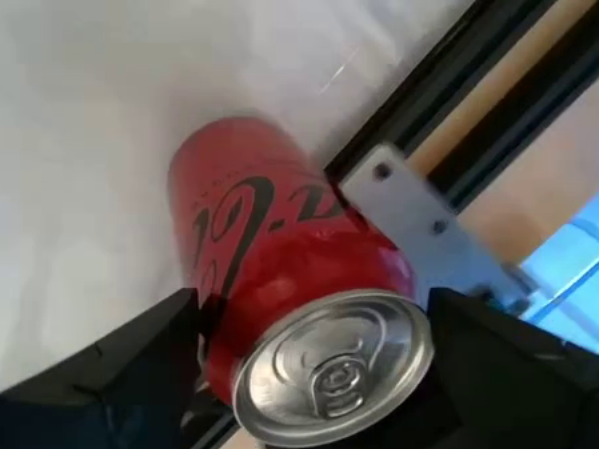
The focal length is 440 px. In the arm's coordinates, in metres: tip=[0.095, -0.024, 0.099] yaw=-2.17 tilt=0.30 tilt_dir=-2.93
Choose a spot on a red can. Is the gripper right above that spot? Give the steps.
Red can: pixel (276, 268)
Spot straight below the gripper: (246, 152)
Offset right in the image ≈ -0.012 m (measured parallel to the ground, though from here the point appears right of the landing spot)
Offset up in the image ≈ 0.017 m (measured parallel to the ground, though from here the point appears below the landing spot)
Image right, in the arm's axes = (cos(yaw), sin(yaw)) = (cos(-2.17), sin(-2.17)) = (-0.564, -0.826)
Image up, in the arm's axes = (-sin(yaw), cos(yaw)) = (0.826, -0.564)
Move = offset right · image right + offset up · image up = -0.012 · (-0.564, -0.826) + 0.017 · (0.826, -0.564) = (0.021, 0.000) m
Target = tip + move = (0.095, -0.024) + (0.021, 0.000) = (0.116, -0.024) m
Length of the move = √(0.021² + 0.000²) = 0.021 m
Lined up (within 0.02 m)? 0.021 ≥ 0.02, so no
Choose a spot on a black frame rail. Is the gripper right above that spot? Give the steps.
Black frame rail: pixel (415, 111)
Spot straight below the gripper: (246, 152)
Offset right in the image ≈ 0.079 m
Offset up in the image ≈ 0.017 m
Image right, in the arm's axes = (cos(yaw), sin(yaw)) = (cos(-2.17), sin(-2.17)) = (-0.564, -0.826)
Image up, in the arm's axes = (-sin(yaw), cos(yaw)) = (0.826, -0.564)
Move = offset right · image right + offset up · image up = 0.079 · (-0.564, -0.826) + 0.017 · (0.826, -0.564) = (-0.031, -0.075) m
Target = tip + move = (0.095, -0.024) + (-0.031, -0.075) = (0.064, -0.099) m
Length of the move = √((-0.031)² + (-0.075)²) = 0.081 m
Lined up (within 0.02 m)? 0.081 ≥ 0.02, so no
